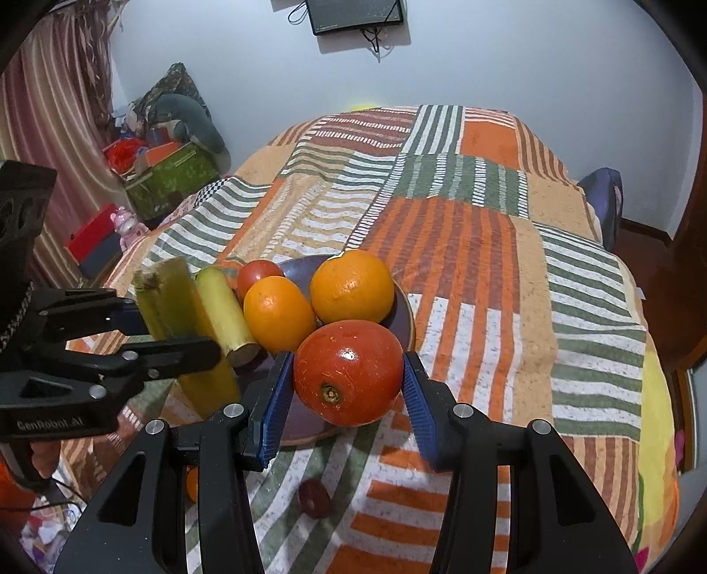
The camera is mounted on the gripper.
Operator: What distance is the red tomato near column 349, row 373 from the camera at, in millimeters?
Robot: 94 millimeters
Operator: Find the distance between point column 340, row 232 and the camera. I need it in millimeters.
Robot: 318 millimeters
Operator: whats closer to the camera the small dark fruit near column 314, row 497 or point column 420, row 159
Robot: the small dark fruit near column 314, row 497
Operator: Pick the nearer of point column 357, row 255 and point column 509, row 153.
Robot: point column 357, row 255
